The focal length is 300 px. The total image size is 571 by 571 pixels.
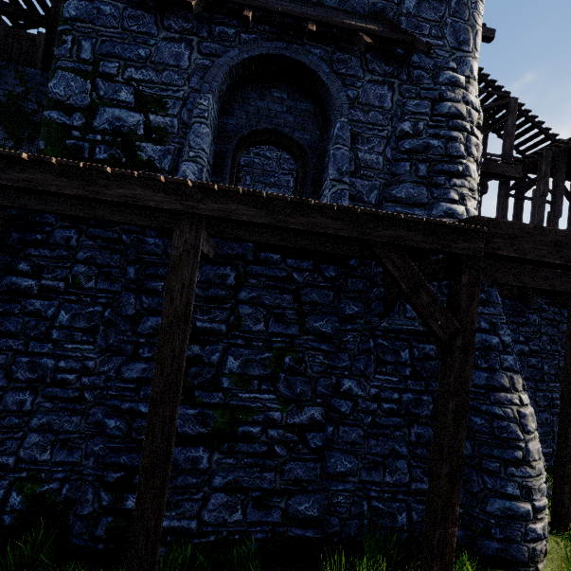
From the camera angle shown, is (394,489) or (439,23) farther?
(439,23)

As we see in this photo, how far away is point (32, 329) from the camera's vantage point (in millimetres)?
5579

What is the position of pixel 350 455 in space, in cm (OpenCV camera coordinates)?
(127, 331, 585)

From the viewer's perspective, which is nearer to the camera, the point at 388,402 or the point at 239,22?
the point at 388,402

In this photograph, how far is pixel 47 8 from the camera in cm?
1078

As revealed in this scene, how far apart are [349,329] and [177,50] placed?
721 centimetres

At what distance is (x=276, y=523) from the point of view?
5.56 m

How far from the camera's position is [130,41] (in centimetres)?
671

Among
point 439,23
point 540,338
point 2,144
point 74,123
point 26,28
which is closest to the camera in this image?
point 74,123

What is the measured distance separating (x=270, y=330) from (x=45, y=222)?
4907 millimetres

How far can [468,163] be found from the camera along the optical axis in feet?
23.7

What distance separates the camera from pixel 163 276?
6066 mm

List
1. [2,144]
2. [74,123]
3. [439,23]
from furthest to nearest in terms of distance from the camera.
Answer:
[2,144], [439,23], [74,123]

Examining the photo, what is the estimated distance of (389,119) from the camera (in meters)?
7.25

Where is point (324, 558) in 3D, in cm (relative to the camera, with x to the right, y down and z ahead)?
(70, 491, 538)

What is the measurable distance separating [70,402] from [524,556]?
28.5ft

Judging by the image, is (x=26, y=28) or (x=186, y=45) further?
(x=26, y=28)

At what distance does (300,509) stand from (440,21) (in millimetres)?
11399

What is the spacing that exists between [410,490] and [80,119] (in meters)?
10.1

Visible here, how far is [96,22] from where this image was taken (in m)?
6.65

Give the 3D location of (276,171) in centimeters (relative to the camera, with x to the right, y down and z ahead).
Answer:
(-42, -561, 1507)

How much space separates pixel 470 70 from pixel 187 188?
799cm

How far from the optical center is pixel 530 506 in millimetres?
5569
